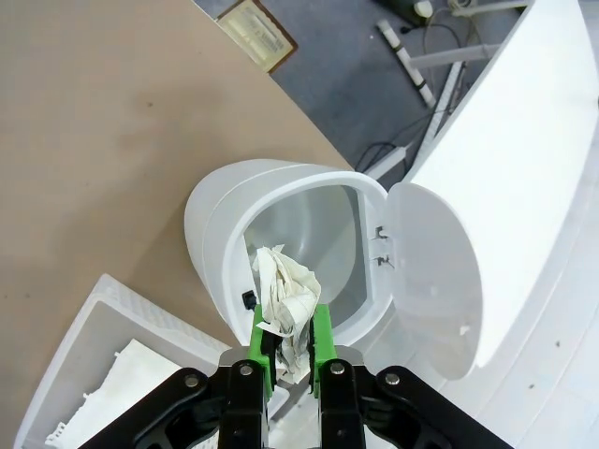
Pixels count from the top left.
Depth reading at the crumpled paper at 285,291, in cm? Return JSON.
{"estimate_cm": 12.9}
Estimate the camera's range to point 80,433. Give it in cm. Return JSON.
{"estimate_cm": 27.7}
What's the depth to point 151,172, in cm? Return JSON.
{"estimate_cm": 27.3}
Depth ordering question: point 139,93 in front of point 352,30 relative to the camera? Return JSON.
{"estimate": true}
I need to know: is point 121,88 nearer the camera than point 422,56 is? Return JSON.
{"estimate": true}
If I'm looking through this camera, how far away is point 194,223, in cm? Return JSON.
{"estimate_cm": 25.1}
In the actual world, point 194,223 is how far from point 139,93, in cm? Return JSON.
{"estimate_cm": 12.4}
